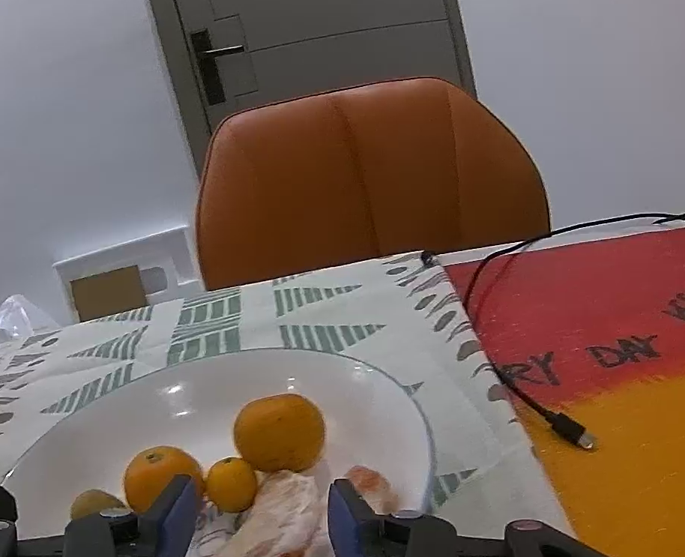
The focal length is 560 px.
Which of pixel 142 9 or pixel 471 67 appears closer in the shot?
pixel 142 9

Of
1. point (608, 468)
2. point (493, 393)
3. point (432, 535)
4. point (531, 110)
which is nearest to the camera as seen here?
point (432, 535)

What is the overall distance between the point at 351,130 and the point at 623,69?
54.8 centimetres

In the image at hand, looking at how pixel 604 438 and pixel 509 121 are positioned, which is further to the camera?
pixel 509 121

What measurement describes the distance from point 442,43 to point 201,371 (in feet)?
5.145

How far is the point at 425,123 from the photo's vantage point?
0.775 m

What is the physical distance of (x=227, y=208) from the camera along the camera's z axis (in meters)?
0.698

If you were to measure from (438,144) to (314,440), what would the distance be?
1.990 ft

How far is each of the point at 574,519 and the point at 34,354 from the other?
0.475 metres

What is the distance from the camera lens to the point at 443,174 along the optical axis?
0.776 metres

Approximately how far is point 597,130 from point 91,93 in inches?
54.76

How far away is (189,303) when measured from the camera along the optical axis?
51.2 centimetres

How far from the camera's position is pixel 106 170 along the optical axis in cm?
161.5

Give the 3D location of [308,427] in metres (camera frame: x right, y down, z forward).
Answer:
(-0.015, 0.067, 0.247)

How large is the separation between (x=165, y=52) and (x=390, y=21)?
2.209ft

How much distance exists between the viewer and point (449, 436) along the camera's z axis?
259mm

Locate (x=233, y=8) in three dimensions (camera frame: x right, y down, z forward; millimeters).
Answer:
(-292, -812, 1508)

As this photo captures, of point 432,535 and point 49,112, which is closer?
point 432,535

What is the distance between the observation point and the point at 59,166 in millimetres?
1587

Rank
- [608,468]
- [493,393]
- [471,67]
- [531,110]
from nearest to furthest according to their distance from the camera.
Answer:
[608,468]
[493,393]
[531,110]
[471,67]

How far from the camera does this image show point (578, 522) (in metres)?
0.207

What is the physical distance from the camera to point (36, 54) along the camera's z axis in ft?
4.791

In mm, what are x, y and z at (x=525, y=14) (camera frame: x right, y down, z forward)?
(452, -636, 1186)
